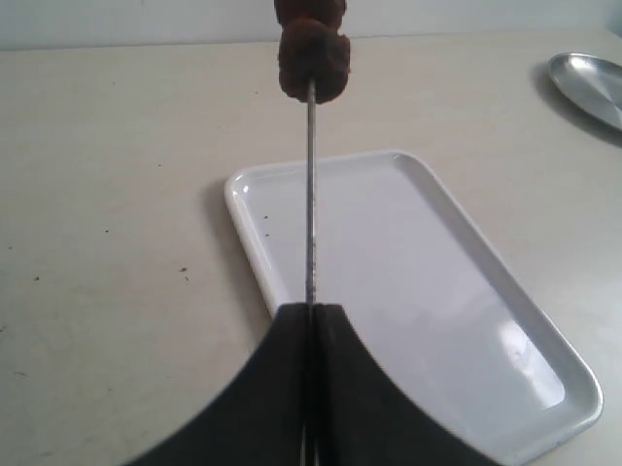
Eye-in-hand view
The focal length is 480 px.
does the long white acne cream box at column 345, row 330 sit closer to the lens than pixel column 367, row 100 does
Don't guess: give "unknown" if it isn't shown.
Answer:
unknown
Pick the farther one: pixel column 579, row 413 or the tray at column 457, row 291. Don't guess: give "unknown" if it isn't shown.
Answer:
Comparing the tray at column 457, row 291 and pixel column 579, row 413, the more distant object is the tray at column 457, row 291.
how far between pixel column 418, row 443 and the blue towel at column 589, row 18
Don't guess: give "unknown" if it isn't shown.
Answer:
unknown
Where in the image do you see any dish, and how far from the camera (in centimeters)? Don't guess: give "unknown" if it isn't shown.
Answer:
column 594, row 83, 65 cm
